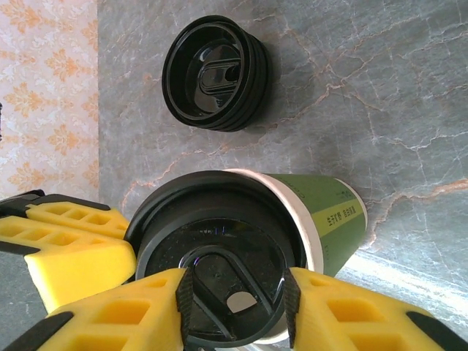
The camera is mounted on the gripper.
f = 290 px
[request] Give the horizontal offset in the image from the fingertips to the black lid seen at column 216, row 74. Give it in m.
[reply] Estimate: 0.018 metres to the left.
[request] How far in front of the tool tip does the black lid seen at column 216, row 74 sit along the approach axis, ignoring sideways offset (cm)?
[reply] 18.6 centimetres along the approach axis.
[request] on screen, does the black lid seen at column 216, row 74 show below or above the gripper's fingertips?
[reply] The black lid seen at column 216, row 74 appears above the gripper's fingertips in the image.
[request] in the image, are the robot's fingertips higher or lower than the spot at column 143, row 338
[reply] The robot's fingertips are higher in the image.
